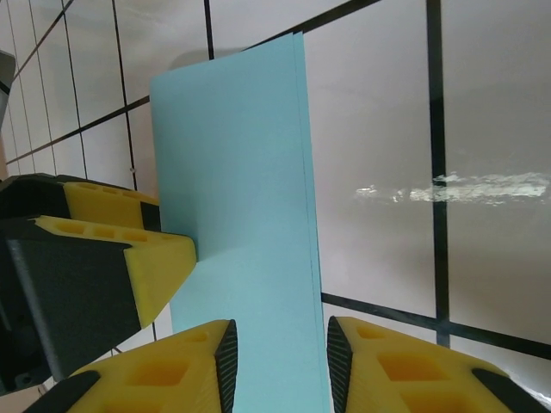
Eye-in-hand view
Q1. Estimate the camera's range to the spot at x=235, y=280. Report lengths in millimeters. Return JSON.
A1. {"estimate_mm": 161}

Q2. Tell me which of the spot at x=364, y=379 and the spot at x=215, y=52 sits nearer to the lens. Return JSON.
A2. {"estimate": "spot at x=364, y=379"}

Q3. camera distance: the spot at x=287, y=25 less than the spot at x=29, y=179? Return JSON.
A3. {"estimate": true}

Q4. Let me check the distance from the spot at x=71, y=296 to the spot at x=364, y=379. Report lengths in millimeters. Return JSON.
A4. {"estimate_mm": 108}

